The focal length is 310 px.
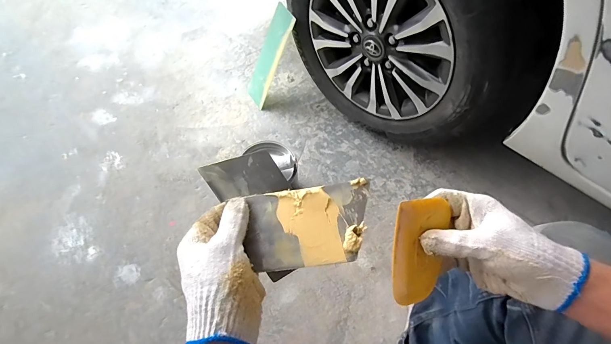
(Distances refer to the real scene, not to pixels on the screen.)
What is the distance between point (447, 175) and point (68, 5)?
158.5 cm

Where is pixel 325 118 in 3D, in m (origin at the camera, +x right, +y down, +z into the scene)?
(0.064, -0.177, 1.032)

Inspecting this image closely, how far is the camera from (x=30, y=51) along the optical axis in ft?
3.84

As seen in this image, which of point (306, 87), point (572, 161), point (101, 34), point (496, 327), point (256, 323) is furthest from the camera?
point (101, 34)

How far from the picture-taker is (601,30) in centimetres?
41.8

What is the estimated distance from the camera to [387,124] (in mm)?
880

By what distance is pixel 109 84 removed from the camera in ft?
3.60

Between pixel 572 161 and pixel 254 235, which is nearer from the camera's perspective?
pixel 254 235

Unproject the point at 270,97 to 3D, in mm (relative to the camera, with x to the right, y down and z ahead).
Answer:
(-120, -253, 1071)

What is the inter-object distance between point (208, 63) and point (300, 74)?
13.57 inches

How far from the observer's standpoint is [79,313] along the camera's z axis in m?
0.77

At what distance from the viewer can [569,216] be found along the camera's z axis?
2.858 ft

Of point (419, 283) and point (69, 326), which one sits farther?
point (69, 326)

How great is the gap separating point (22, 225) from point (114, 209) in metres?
0.22

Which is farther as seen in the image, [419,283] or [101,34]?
[101,34]

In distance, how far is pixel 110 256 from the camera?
827 millimetres

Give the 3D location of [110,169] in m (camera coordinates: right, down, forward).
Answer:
(-0.586, -0.008, 0.943)

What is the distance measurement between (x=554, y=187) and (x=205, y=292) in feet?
3.30

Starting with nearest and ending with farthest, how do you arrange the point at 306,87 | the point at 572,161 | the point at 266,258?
the point at 266,258 < the point at 572,161 < the point at 306,87

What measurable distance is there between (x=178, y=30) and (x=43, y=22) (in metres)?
0.53

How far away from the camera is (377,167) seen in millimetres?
952

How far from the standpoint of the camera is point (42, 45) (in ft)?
3.88

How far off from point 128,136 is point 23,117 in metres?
0.37
